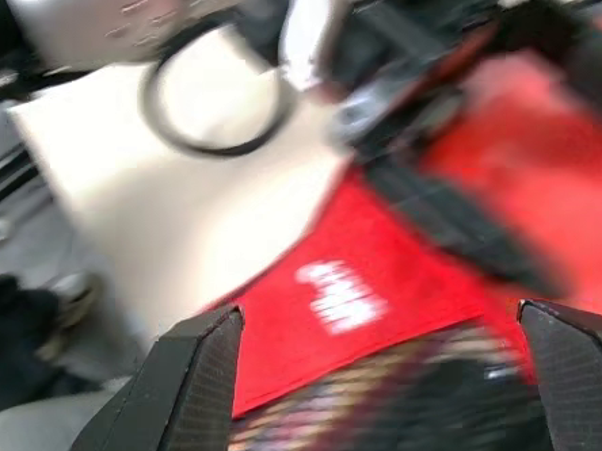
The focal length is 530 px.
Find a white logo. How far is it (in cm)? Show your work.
Location: (346, 304)
Opposite edges: (318, 315), (357, 276)
Span in the image = √((357 - 318)² + (315 - 276)²) = 55 px
Physical span ≈ 2.1 cm
Distance = focal length × physical span / span in the image = 530 × 2.1 / 55 = 20.2 cm
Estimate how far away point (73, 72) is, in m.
0.235
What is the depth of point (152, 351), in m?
0.078
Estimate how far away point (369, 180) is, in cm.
18.8
